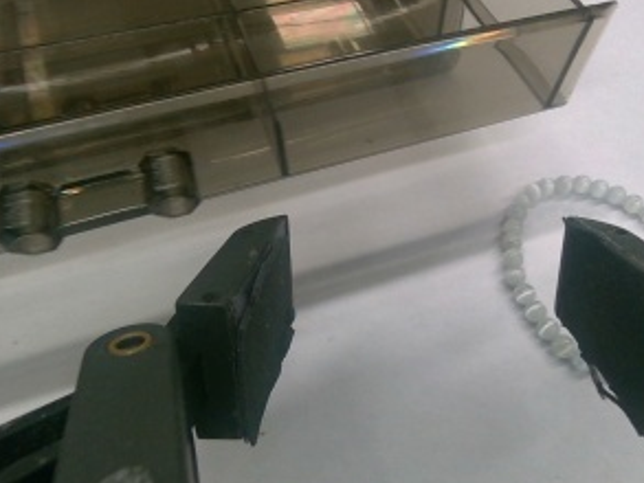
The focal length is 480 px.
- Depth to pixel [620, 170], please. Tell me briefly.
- The distance between the lens and pixel [620, 170] is 15.1 centimeters.
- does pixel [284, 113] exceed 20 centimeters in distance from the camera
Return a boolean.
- false
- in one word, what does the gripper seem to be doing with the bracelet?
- grasping
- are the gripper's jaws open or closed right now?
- the jaws are open with a wide gap between them.
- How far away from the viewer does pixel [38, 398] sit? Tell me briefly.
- Pixel [38, 398] has a depth from the camera of 12.3 centimeters.
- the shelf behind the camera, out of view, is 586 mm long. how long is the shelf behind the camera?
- 586 mm
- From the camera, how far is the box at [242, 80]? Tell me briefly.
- The box at [242, 80] lies at roughly 8.9 centimeters from the camera.
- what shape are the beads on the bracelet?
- they're small and round.
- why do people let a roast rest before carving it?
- resting lets the juices settle back into the meat so it stays moist.
